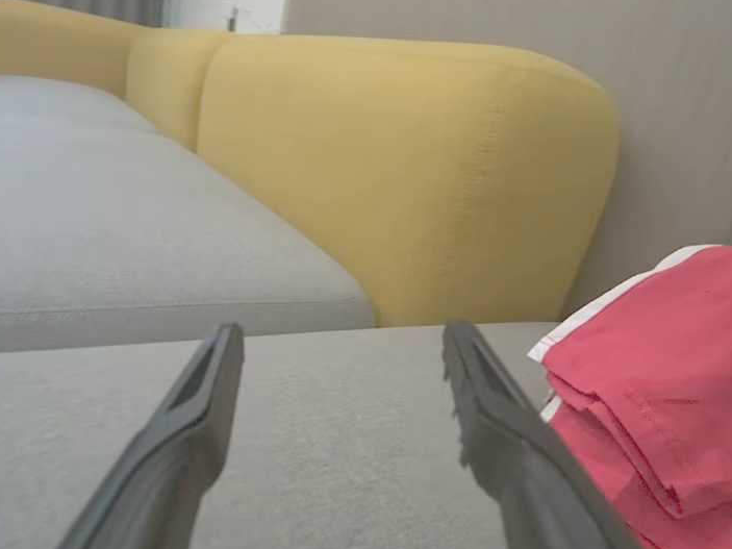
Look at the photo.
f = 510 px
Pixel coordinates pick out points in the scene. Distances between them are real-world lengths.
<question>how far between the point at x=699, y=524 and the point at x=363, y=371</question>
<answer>Approx. 22.6 cm</answer>
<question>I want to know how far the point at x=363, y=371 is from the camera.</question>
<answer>Approx. 39.6 cm</answer>
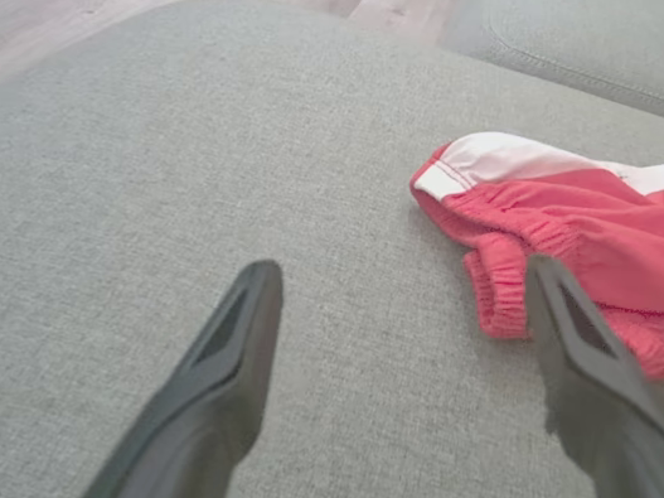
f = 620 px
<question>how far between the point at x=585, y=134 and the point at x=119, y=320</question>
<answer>Approx. 31.5 cm</answer>
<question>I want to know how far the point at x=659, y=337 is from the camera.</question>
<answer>Approx. 21.8 cm</answer>
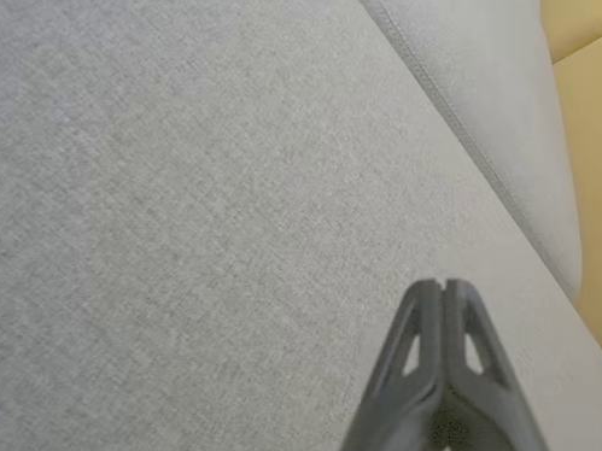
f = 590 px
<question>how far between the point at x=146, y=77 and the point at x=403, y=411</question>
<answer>Approx. 19.6 cm</answer>
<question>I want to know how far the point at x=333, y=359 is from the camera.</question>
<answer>Approx. 24.5 cm</answer>
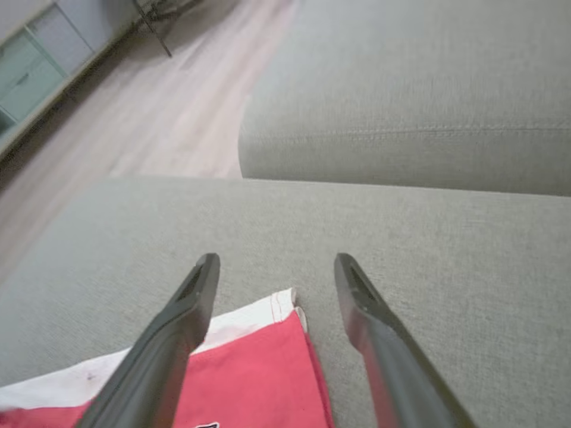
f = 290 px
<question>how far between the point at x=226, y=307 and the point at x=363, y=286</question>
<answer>Approx. 16.6 cm</answer>
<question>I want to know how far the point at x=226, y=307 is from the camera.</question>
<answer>Approx. 23.1 cm</answer>
